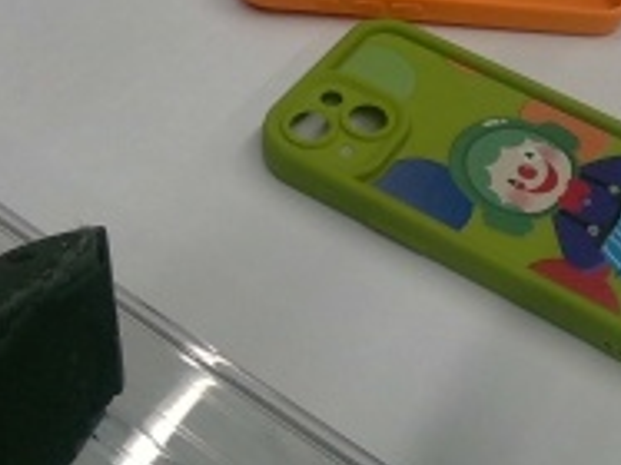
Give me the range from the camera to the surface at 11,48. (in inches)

roughly 10.2 in

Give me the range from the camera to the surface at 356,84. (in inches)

roughly 9.2 in

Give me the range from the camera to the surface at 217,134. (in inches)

roughly 9.3 in

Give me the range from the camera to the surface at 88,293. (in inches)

roughly 3.2 in

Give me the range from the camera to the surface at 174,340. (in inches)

roughly 7.7 in

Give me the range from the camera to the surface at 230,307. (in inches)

roughly 7.9 in

